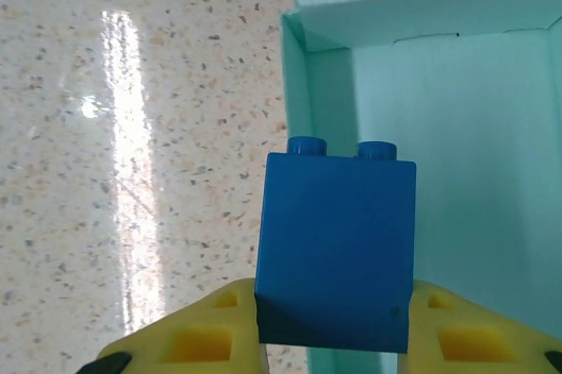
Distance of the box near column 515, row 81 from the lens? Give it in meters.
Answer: Around 0.168 meters.
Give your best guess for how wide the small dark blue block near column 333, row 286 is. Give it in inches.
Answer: 1.2 inches wide.
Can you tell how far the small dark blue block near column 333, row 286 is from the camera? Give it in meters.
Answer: Looks like 0.083 meters.
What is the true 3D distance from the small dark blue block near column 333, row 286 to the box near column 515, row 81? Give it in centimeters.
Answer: Roughly 12.5 centimeters.
